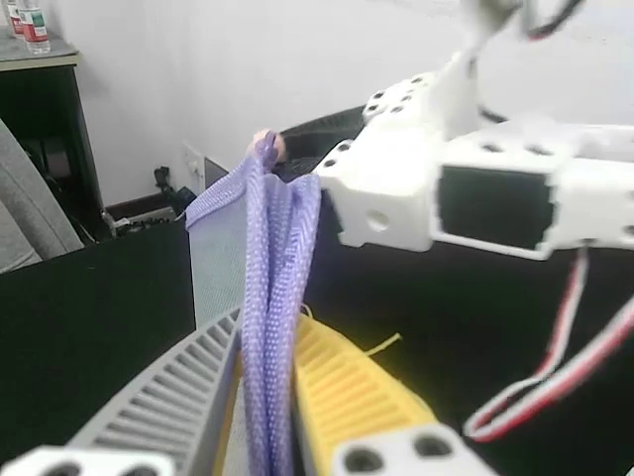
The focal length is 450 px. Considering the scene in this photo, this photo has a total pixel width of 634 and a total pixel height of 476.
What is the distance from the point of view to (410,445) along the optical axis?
7.3 cm

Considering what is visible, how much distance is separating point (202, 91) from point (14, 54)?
1.907ft

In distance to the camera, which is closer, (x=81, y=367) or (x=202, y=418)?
(x=202, y=418)

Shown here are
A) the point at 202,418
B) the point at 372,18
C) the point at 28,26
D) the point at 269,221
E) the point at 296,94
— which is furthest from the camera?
the point at 28,26

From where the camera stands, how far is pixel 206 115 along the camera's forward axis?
1445 millimetres

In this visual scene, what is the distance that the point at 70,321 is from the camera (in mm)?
441

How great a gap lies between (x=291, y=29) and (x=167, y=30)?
0.659 meters

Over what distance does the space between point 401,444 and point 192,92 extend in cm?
152.5

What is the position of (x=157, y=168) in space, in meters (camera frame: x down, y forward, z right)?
(-0.262, 1.859, -0.614)

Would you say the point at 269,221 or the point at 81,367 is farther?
the point at 81,367

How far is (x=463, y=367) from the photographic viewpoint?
40.7 centimetres

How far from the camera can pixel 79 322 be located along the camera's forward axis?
0.440 m

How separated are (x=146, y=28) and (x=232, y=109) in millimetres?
558

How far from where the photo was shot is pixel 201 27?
1.290m

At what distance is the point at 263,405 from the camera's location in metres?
0.096

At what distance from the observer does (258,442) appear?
0.094 m

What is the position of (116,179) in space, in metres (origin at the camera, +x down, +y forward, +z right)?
(-0.205, 1.784, -0.749)

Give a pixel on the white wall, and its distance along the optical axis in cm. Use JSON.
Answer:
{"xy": [327, 41], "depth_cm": 91.1}
